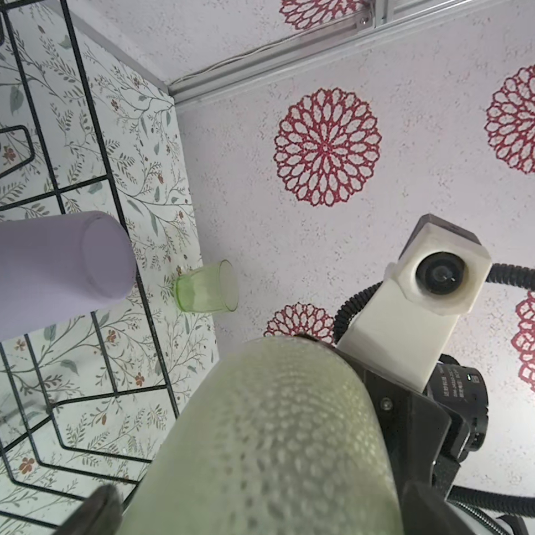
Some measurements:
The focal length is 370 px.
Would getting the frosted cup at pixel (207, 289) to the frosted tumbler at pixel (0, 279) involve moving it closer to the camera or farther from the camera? Closer.
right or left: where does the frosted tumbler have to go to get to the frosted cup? Right.
